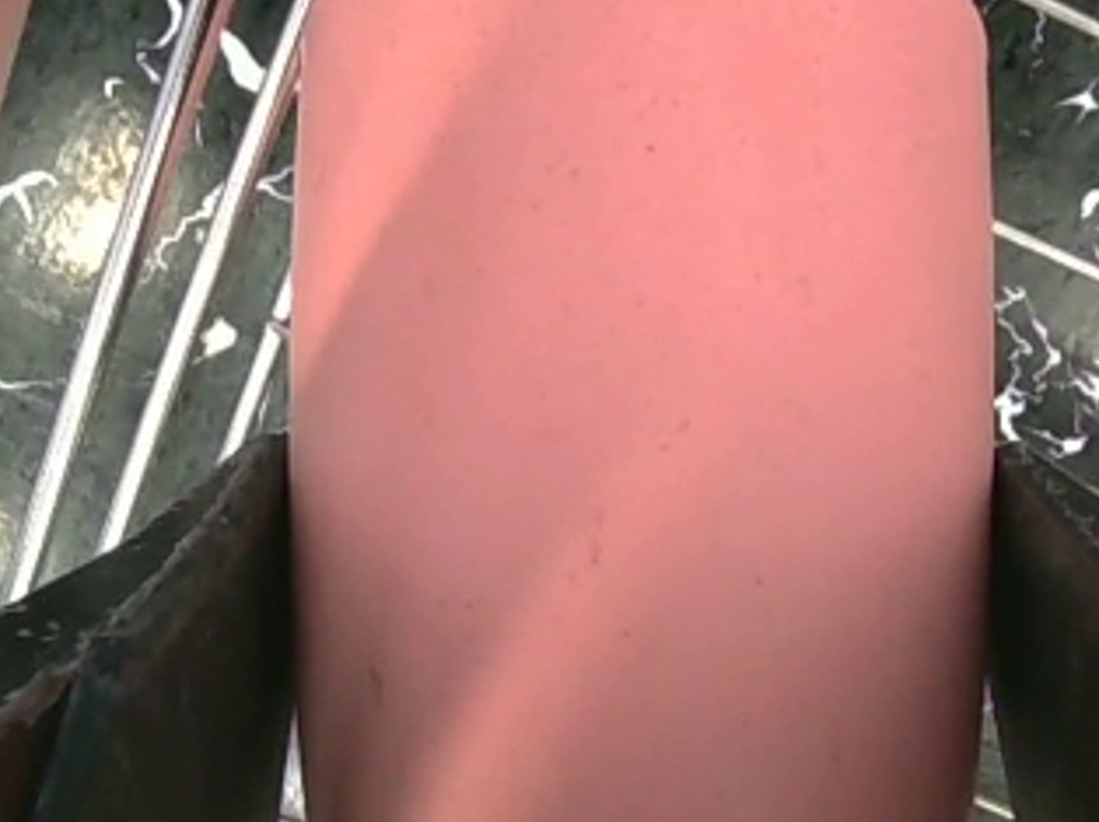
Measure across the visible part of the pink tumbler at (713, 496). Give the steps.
Physical span: about 6.2 cm
Endpoints: (295, 496), (988, 496)
Span in the image = 988 - 295 = 693 px
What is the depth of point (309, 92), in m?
0.128
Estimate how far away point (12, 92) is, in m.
0.214
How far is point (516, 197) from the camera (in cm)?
10.8
